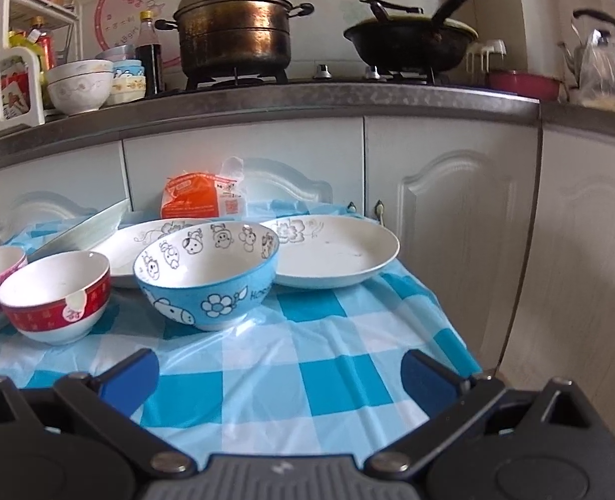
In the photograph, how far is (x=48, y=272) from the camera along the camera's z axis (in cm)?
29.4

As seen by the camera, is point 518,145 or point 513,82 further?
point 513,82

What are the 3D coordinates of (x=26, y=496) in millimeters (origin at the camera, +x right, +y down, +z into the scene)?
(-42, 37, 35)

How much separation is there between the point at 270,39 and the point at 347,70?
43.8 cm

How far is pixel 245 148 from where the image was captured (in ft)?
1.894

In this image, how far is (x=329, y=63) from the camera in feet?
3.399

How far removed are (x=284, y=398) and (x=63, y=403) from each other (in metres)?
0.171

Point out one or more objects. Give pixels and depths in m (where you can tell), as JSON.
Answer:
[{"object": "tilted dish", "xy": [83, 228], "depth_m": 0.351}, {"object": "black wok", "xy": [409, 40], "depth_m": 0.692}, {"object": "white plate", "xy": [344, 252], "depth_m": 0.433}, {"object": "counter", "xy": [284, 98], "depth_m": 0.534}, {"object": "flowered plate", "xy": [143, 235]}, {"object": "lidded steel pot", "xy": [238, 30], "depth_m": 0.644}]

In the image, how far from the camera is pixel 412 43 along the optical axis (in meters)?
0.698

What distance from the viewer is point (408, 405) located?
0.212 m

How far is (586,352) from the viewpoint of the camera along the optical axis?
1.918ft

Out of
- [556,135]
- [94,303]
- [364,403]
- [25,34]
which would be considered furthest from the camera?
[556,135]

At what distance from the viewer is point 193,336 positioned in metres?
0.277

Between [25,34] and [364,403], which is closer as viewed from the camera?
[364,403]

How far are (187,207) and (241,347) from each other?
0.957 feet

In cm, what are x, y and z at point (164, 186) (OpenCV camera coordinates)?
(-23.1, -10.5, 57.2)

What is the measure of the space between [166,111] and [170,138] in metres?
0.050

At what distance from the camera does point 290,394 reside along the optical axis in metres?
0.225
